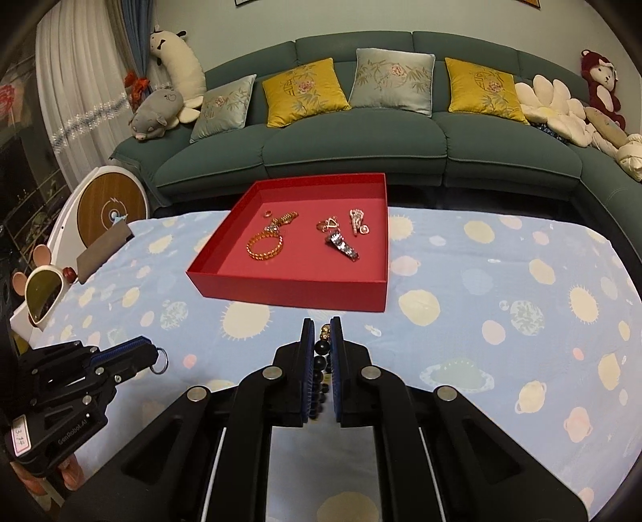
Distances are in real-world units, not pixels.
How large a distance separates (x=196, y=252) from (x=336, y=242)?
0.248 meters

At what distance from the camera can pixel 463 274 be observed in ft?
0.869

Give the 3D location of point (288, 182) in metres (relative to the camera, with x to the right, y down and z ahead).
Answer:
(-0.059, -0.141, 0.426)

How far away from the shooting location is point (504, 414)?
0.140m

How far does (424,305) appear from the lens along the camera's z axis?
0.811ft

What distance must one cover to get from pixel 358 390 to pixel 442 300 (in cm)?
21.1

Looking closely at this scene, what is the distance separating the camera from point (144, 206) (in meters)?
1.095

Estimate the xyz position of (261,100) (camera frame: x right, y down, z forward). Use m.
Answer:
(-0.344, -0.916, 1.176)

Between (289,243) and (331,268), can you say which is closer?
(331,268)

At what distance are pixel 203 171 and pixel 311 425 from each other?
110.4 cm

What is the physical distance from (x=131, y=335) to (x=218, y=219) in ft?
0.911

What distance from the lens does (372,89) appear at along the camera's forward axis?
3.174ft

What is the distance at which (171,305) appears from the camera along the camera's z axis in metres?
0.309

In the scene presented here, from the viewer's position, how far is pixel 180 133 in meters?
1.197

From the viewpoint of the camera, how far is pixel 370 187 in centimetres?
40.2

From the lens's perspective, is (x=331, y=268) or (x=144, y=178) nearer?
(x=331, y=268)

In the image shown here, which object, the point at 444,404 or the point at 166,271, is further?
the point at 166,271

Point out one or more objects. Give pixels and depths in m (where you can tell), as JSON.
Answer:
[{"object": "dark clip", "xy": [342, 245], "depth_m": 0.328}, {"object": "red tray", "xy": [289, 291], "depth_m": 0.254}, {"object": "silver ring", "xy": [159, 360]}, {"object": "brown card", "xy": [105, 251]}, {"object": "gold bracelet", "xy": [265, 247]}, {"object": "black bead bracelet", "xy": [321, 361]}]
